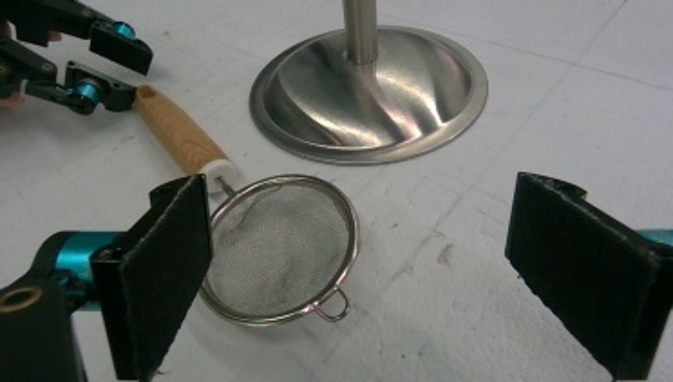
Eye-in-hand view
camera-to-surface at <657, 85> distance: 8.5 inches
estimated depth of the surface at <310, 332>: 5.7 inches
lens-to-surface at <232, 171> distance: 7.6 inches
